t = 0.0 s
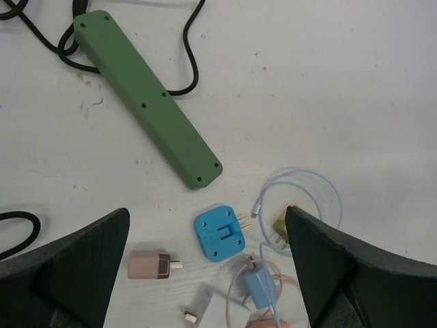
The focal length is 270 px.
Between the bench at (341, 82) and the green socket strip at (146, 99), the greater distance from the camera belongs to the bench.
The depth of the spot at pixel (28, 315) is 6.9 cm.
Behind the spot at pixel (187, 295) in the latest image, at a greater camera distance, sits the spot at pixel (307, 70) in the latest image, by 12.1 cm.
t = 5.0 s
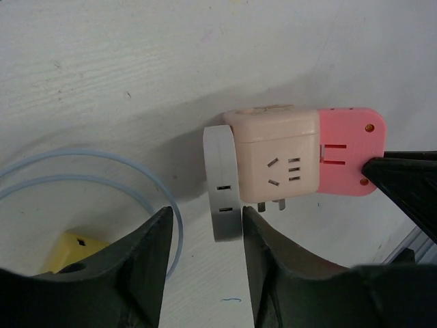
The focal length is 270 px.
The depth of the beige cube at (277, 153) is 16.8 cm.
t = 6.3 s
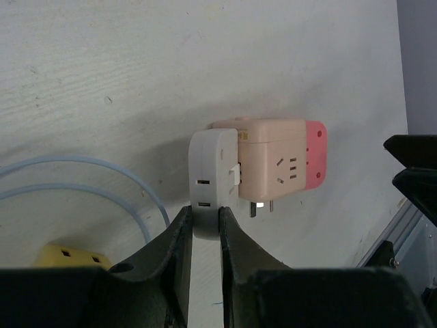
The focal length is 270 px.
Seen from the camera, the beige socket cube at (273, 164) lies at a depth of 18.4 cm.
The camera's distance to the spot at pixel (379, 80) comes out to 38.7 cm.
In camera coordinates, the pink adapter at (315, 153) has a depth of 22.6 cm.
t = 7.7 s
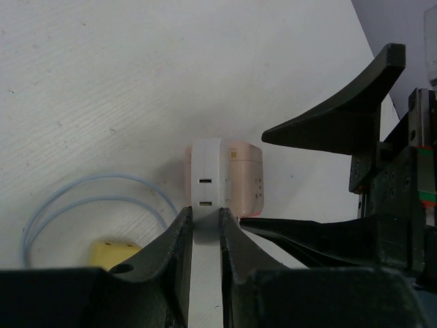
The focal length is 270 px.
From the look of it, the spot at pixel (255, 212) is 21.6 cm from the camera.
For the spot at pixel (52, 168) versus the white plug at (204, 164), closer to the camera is the white plug at (204, 164).
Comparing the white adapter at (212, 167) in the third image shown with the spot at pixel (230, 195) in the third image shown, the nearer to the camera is the white adapter at (212, 167) in the third image shown.
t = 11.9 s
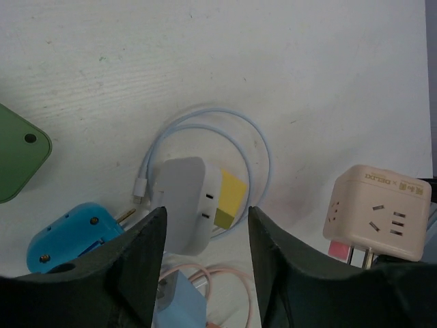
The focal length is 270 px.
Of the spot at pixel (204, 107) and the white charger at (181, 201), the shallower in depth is the white charger at (181, 201).
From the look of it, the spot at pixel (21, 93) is 16.7 cm from the camera.
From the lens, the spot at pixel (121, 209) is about 20.8 cm away.
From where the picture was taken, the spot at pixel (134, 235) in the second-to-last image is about 23.9 cm away.
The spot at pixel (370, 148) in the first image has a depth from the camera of 47.0 cm.
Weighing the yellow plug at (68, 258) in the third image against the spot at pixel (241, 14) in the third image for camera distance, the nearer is the yellow plug at (68, 258) in the third image.
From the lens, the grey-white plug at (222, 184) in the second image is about 14.5 cm away.
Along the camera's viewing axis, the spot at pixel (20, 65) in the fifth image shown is 16.5 cm out.
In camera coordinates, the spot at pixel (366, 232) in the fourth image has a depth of 12.9 cm.
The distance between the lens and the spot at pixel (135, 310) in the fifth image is 8.7 cm.
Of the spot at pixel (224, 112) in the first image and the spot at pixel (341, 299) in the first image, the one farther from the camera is the spot at pixel (224, 112) in the first image.
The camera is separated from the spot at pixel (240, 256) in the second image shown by 24.4 cm.
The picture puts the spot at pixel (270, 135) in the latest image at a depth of 29.1 cm.
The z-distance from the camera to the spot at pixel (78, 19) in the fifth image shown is 18.0 cm.
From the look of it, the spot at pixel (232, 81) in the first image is 40.4 cm from the camera.
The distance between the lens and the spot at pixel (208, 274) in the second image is 22.7 cm.
